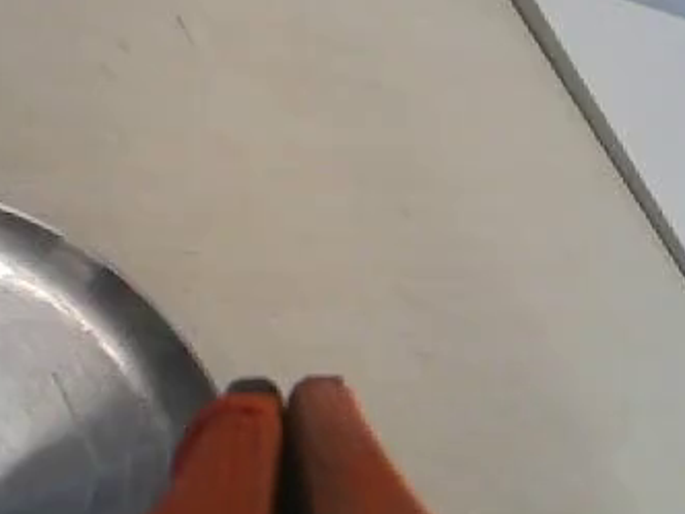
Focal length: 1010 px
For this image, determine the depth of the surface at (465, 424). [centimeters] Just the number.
53.8
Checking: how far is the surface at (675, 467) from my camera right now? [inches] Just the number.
25.7
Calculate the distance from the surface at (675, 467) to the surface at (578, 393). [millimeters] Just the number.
84
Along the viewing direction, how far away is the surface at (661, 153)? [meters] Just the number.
0.906
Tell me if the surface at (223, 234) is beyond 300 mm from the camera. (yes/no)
Yes
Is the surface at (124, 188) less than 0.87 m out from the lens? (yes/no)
Yes
